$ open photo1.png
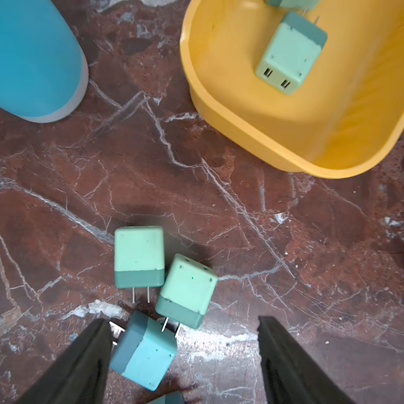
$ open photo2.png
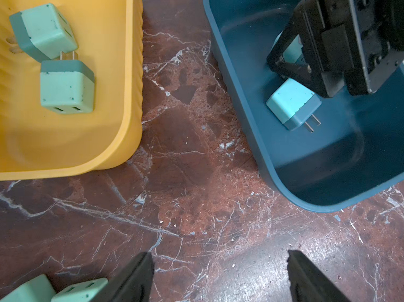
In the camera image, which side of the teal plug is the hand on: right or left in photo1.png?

left

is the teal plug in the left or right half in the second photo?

left

